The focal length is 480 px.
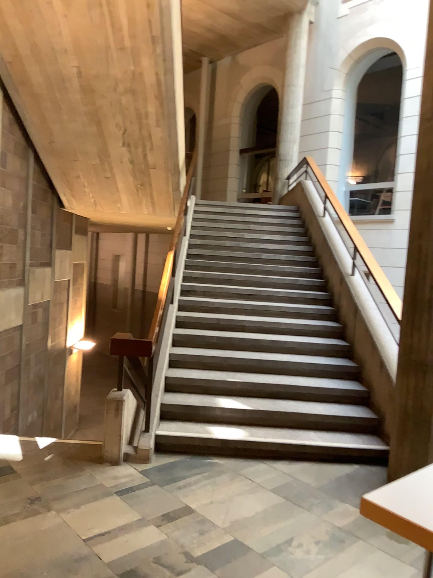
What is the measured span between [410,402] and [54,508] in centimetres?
248

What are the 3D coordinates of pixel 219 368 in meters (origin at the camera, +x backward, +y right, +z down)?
(-4.66, 0.03, 0.83)

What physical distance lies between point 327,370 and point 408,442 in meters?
1.34

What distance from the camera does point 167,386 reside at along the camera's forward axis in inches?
173

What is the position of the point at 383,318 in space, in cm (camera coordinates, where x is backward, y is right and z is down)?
(-449, 158, 34)

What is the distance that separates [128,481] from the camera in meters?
3.31

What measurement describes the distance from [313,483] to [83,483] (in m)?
1.63

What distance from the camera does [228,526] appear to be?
9.34 feet

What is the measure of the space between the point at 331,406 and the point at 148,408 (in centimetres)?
164

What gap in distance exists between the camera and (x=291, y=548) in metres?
2.65

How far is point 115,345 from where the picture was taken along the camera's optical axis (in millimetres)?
3975

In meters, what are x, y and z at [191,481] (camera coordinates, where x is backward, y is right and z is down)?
(-3.38, -0.17, 1.41)

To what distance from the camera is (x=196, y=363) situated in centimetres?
468

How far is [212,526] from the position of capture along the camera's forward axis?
9.28ft

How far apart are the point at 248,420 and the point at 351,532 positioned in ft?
4.94

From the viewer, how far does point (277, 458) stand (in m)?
3.84

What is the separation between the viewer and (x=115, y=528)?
108 inches
